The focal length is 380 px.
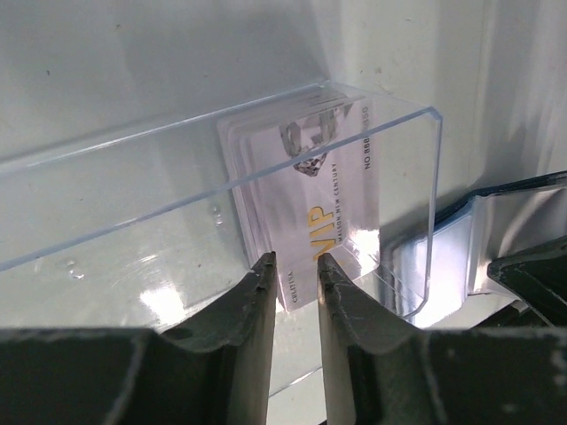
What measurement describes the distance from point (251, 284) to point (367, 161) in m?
0.078

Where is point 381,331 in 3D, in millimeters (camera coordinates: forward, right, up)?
(74, 19, -23)

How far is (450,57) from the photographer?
195 millimetres

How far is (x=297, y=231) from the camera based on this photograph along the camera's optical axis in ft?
0.515

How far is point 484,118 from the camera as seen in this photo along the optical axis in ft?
0.747

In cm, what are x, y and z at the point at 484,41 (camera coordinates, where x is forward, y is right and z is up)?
(20.1, 10.9, 9.3)

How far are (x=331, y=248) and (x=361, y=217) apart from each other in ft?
0.064

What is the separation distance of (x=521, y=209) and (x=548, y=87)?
83 millimetres

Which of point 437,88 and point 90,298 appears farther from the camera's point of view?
point 437,88

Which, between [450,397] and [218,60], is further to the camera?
[218,60]

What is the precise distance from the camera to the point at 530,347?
3.2cm

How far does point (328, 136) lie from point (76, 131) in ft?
0.292

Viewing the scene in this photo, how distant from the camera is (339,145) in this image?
14.8cm

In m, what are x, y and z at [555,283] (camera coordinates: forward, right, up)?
(0.228, 0.169, -0.044)

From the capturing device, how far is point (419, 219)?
24.1 centimetres

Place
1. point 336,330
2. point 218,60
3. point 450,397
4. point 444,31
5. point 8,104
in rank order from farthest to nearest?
point 444,31, point 218,60, point 8,104, point 336,330, point 450,397

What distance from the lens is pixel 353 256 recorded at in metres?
0.180

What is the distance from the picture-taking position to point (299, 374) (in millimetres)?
253

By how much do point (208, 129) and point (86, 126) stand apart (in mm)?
43

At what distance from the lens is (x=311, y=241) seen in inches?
6.40

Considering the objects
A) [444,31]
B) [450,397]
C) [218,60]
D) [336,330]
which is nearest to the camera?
[450,397]

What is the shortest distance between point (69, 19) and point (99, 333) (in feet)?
0.397
